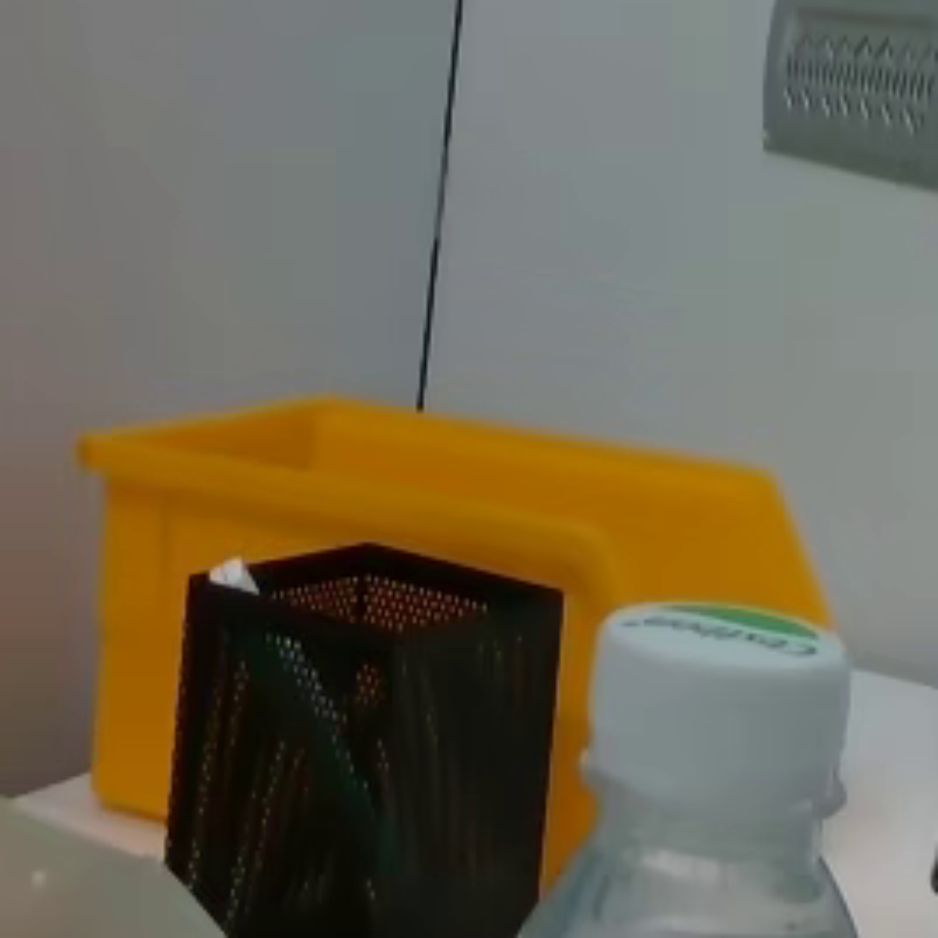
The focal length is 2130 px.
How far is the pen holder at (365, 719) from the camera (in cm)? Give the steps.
Actual size ~ 9.6 cm
Opposite edges: (171, 781), (544, 812)
Size in pixels = sqrt((544 - 171)**2 + (812 - 781)**2) = 374 px
Distance from the camera = focal length * actual size / size in pixels = 2130 * 9.6 / 374 = 54.7 cm
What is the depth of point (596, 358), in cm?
98.6
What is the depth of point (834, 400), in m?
0.95
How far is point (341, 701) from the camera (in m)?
0.51
